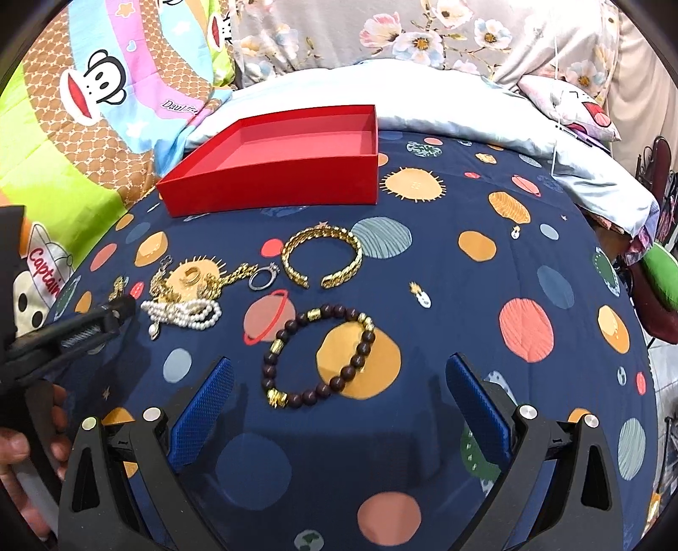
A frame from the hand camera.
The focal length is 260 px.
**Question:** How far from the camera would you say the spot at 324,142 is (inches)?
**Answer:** 13.9 in

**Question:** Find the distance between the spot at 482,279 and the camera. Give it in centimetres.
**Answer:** 17.0 cm

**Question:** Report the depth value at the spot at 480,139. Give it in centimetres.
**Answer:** 35.1 cm

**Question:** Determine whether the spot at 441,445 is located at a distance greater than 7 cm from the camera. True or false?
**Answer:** true

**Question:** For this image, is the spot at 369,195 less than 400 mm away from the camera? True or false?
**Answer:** true

